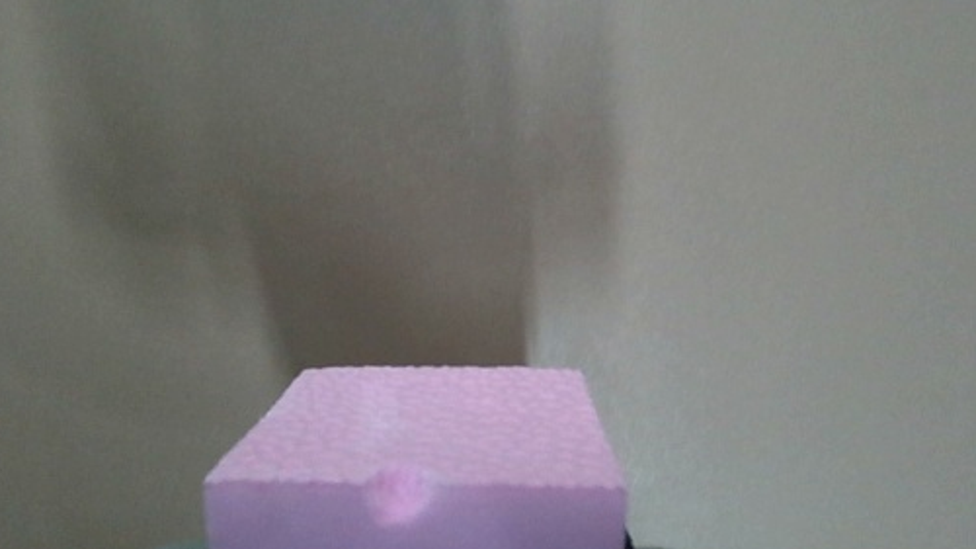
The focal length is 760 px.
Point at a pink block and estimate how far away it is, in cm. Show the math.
Pixel: (414, 526)
Opposite edges: (209, 535), (623, 535)
Size in pixels = 623 - 209 = 414 px
Real size ~ 5.7 cm
Distance = focal length * real size / size in pixels = 760 * 5.7 / 414 = 10.5 cm
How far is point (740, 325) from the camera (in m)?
0.208
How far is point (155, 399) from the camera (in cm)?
20.7
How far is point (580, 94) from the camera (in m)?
0.195
